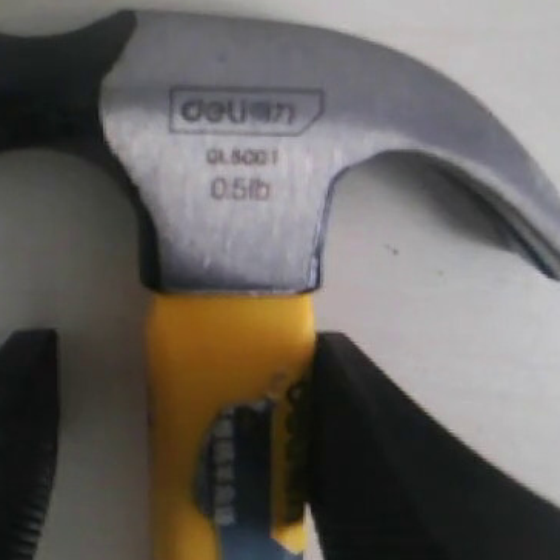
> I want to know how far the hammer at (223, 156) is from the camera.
4 inches
